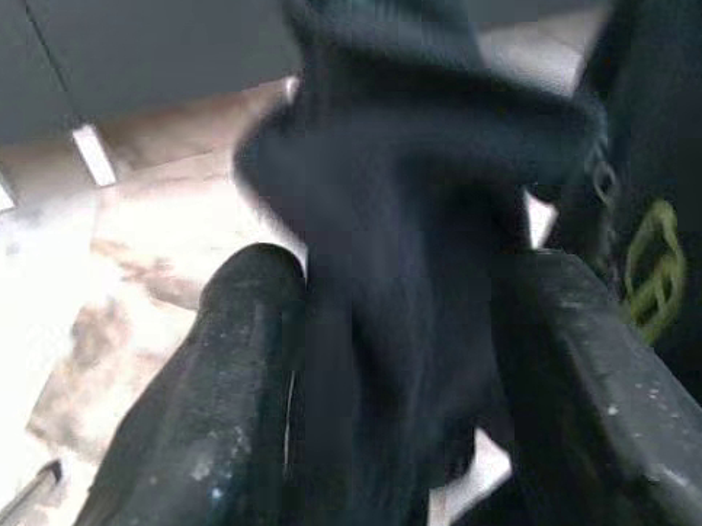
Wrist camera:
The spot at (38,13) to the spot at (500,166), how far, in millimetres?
806 millimetres

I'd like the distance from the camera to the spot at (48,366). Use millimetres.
850 millimetres

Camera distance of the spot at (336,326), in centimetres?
9 centimetres

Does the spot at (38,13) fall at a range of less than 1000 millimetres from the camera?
yes

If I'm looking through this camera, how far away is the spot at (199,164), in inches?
42 inches

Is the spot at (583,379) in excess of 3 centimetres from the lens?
yes

